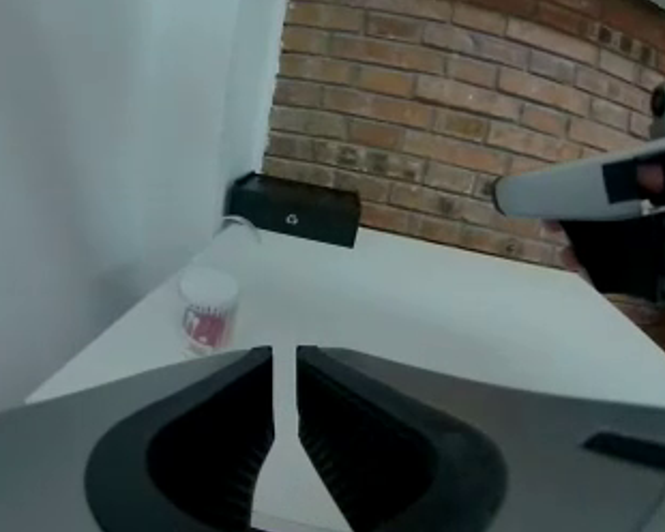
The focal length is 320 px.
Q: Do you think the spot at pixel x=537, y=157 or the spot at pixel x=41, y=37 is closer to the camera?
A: The spot at pixel x=41, y=37
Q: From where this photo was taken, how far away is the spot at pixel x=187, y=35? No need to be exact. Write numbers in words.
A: Forty centimetres
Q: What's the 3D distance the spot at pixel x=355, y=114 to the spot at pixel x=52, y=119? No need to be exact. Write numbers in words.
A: Fifty-four centimetres
